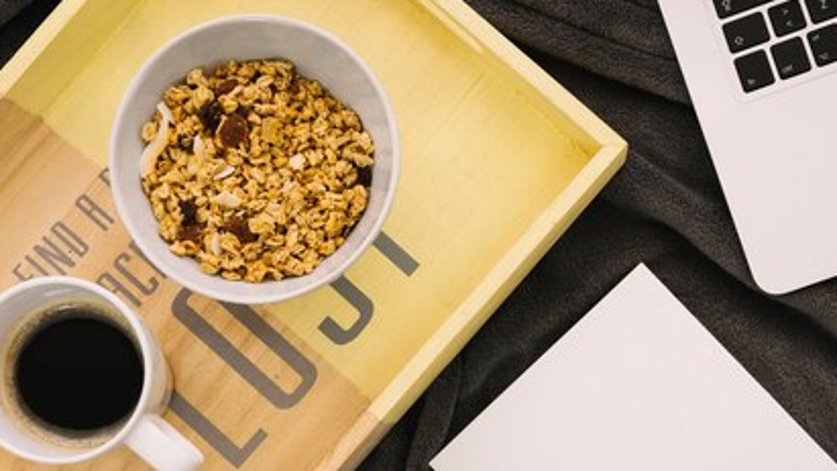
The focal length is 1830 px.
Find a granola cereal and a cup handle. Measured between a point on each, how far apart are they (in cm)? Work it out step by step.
Granola cereal: at (255, 170), depth ≈ 82.6 cm
Cup handle: at (163, 447), depth ≈ 77.9 cm
Offset across the image ≈ 12.8 cm
Depth offset = 82.6 - 77.9 = 4.7 cm
Total distance = √(offset across the image² + depth offset²) = √(12.8² + 4.7²) = 13.6 cm
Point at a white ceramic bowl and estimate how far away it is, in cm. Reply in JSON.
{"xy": [245, 47], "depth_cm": 81.3}
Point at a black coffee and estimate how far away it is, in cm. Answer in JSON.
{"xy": [78, 372], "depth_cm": 82.5}
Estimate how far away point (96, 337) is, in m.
0.823
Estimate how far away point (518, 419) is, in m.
0.918
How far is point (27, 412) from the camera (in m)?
0.818
